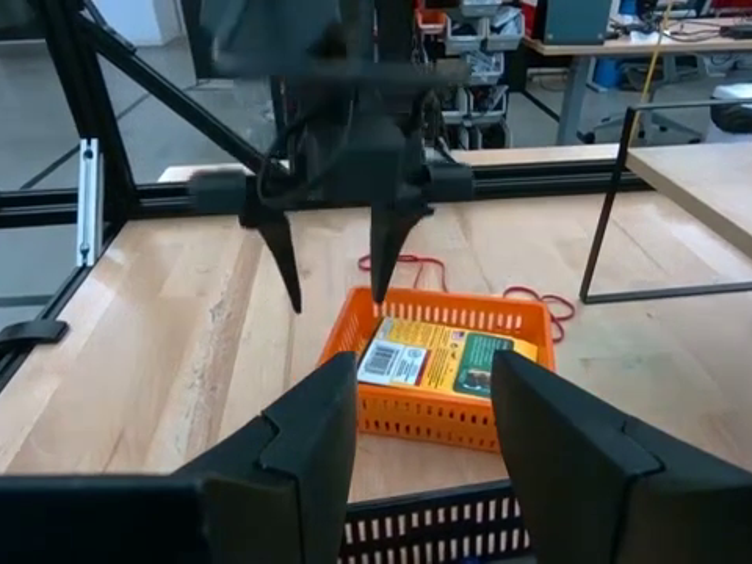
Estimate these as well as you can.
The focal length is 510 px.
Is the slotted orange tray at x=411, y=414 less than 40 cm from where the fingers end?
Yes

